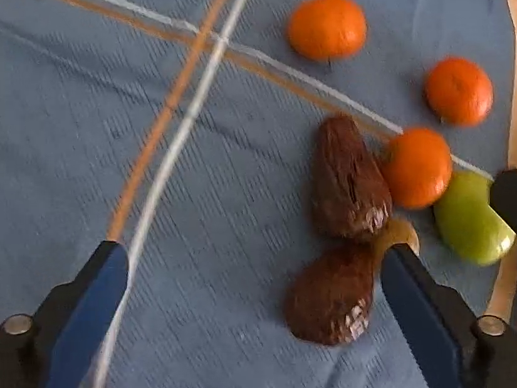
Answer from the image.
the dark brown wrinkled dried date located at (351, 201), width
A. 45 millimeters
B. 29 millimeters

B

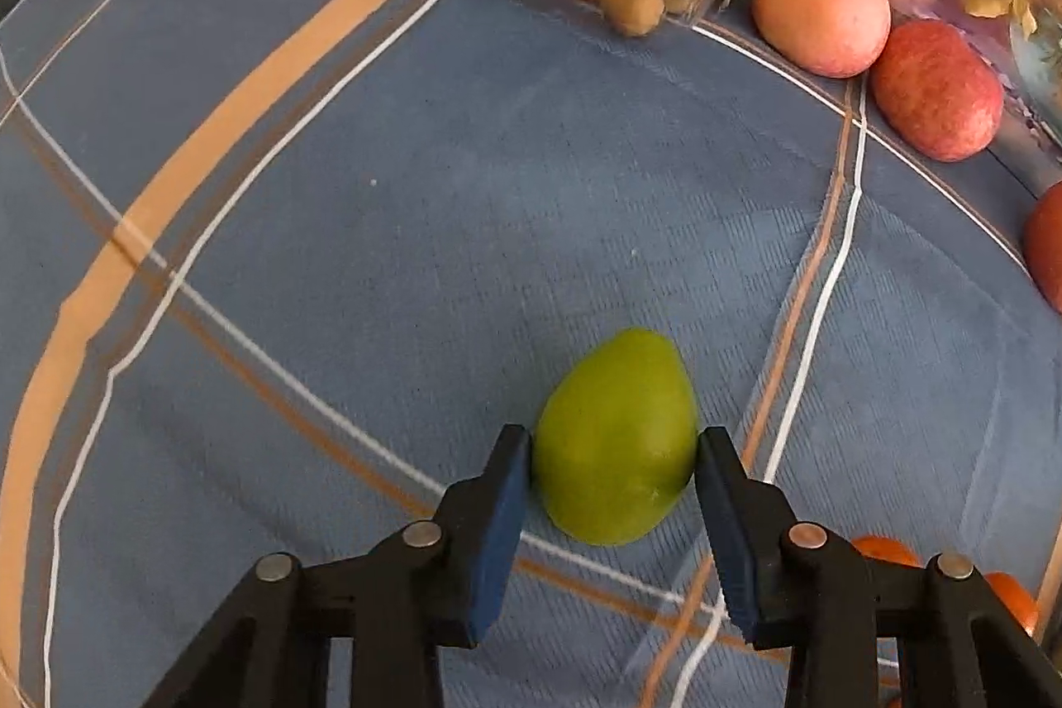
the green fruit located at (615, 432), width
A. 89 millimeters
B. 36 millimeters
C. 23 millimeters
D. 56 millimeters

B

